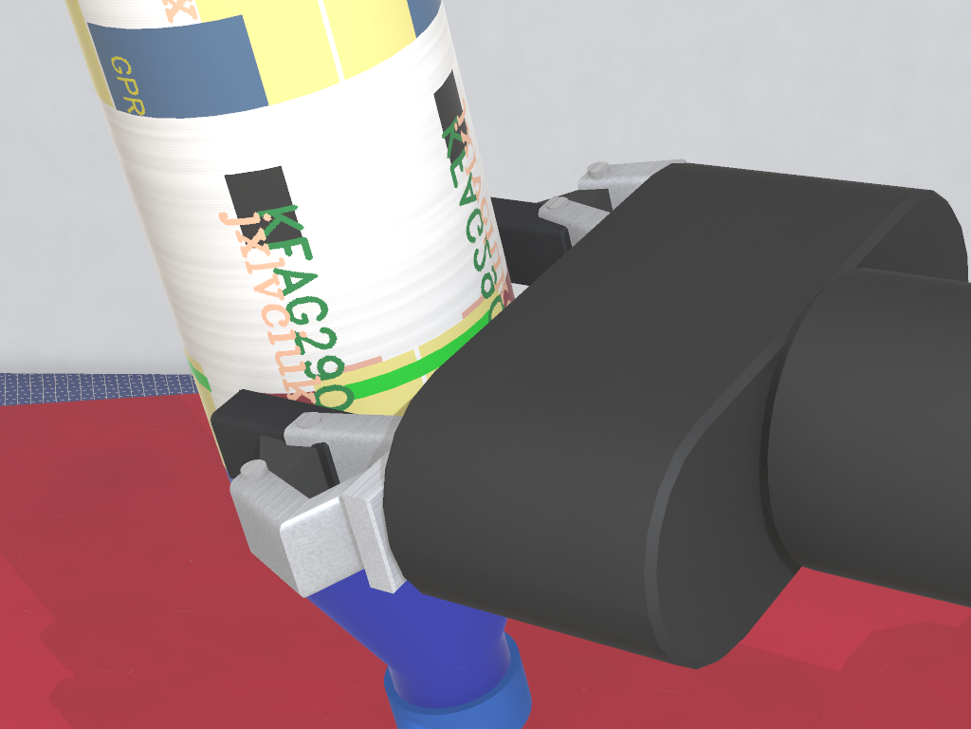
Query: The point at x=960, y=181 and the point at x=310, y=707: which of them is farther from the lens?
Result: The point at x=960, y=181
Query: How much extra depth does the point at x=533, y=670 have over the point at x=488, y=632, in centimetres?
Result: 27.0 centimetres
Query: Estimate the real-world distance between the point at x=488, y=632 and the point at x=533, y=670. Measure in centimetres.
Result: 27.5 centimetres
